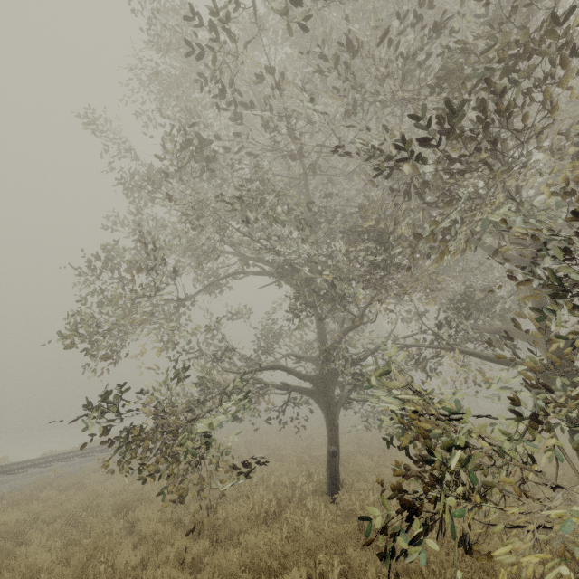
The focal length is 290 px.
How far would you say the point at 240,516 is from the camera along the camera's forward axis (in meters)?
6.92

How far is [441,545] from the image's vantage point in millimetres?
5688

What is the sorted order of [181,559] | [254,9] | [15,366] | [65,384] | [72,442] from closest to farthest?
1. [254,9]
2. [181,559]
3. [72,442]
4. [65,384]
5. [15,366]

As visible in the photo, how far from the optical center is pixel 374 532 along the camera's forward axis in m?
6.12

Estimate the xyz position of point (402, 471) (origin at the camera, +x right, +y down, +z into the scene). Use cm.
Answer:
(132, 213, 339)

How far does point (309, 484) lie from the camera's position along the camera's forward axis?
8617 millimetres

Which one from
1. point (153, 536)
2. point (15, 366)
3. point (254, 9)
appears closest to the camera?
point (254, 9)

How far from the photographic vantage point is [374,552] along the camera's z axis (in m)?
5.55

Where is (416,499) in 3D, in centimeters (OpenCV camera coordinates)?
(162, 268, 369)

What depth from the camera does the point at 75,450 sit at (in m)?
17.3

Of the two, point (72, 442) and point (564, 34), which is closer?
point (564, 34)

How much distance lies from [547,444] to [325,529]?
194 inches

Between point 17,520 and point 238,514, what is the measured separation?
259 inches

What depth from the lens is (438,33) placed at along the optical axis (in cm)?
427

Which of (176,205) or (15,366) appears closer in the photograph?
(176,205)

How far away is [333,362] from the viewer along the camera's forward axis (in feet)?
29.4

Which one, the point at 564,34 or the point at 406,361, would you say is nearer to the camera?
the point at 564,34

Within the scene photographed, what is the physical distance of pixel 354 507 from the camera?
6957 mm

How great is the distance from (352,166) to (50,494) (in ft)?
49.7

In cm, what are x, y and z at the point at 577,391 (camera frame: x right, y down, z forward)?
(336, 119, 338)
